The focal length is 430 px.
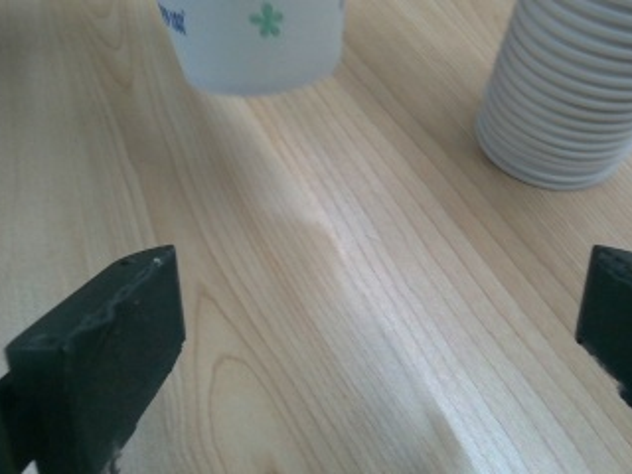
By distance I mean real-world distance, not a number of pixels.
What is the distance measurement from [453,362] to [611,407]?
56 mm

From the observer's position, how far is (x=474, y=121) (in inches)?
8.66

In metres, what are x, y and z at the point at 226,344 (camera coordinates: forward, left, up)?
(0.162, 0.033, -0.040)

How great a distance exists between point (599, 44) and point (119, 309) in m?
0.165

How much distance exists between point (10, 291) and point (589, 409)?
0.224m

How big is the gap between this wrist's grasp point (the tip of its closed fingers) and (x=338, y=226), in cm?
7.9

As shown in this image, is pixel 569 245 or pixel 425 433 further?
pixel 569 245

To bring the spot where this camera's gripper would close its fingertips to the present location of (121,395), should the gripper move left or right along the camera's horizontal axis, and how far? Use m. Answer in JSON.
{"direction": "left", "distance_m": 0.046}

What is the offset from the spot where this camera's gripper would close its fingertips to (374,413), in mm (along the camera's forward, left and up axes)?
(35, -5, -55)

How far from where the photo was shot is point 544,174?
0.621ft

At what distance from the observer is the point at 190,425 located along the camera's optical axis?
148mm

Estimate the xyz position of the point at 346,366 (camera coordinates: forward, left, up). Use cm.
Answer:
(15.6, -1.1, -4.7)

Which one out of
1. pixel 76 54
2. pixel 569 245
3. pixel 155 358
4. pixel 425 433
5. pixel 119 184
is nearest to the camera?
pixel 155 358

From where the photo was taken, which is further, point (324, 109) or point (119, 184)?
point (324, 109)

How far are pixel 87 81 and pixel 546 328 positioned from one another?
0.268 m

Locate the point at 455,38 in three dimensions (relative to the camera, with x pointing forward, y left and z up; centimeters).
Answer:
(26.6, -8.9, 12.6)

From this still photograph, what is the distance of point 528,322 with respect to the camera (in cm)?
16.2

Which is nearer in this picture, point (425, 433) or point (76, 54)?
point (425, 433)

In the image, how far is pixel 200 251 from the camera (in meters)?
0.185

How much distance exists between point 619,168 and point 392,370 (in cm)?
15.5

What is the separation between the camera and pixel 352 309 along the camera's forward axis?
16.8 cm

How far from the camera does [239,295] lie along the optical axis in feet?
0.568

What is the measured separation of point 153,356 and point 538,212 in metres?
0.175

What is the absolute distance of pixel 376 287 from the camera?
17.3 cm

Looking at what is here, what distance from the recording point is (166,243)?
0.618ft

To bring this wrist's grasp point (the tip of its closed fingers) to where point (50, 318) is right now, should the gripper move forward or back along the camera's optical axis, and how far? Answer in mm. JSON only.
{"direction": "back", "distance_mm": 48}

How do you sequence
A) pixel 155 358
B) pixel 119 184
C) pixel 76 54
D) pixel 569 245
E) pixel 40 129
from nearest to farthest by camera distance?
pixel 155 358 < pixel 569 245 < pixel 119 184 < pixel 40 129 < pixel 76 54
